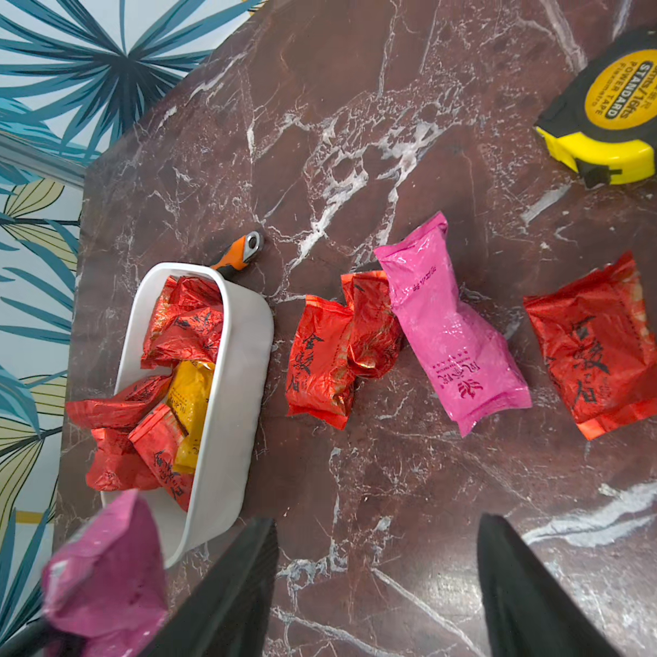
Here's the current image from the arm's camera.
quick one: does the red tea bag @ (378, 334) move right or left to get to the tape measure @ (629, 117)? right
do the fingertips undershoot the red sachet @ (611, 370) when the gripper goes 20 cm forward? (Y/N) N.
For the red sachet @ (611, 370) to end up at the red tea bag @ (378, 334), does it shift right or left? left
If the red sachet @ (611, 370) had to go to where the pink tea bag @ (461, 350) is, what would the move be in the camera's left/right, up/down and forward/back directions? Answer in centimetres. 6.7 left, 0.8 up, 3.4 forward
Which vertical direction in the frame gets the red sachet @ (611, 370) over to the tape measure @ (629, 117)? up
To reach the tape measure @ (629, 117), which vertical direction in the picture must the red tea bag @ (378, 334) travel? up
